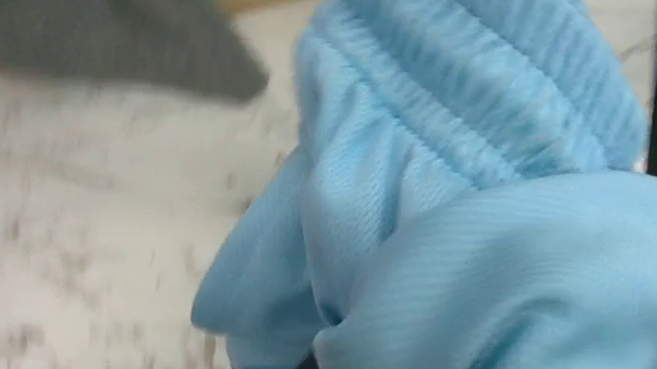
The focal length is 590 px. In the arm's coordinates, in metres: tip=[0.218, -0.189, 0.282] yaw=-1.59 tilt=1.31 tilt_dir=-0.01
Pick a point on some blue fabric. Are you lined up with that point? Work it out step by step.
Blue fabric: at (460, 238)
Going straight down, the gripper lands at: (397, 342)
Error right in the image ≈ 0.015 m
Error up in the image ≈ 0.005 m
Image right, in the arm's axes = (cos(yaw), sin(yaw)) = (cos(-1.59), sin(-1.59)) = (-0.019, -1.000)
Image up, in the arm's axes = (-sin(yaw), cos(yaw)) = (1.000, -0.019)
Move = error right × image right + error up × image up = 0.015 × (-0.019, -1.000) + 0.005 × (1.000, -0.019) = (0.005, -0.015) m
Target = tip + move = (0.218, -0.189) + (0.005, -0.015) = (0.223, -0.204) m
Length of the move = √(0.005² + (-0.015)²) = 0.016 m
Lined up (within 0.02 m)? 0.016 < 0.02, so yes
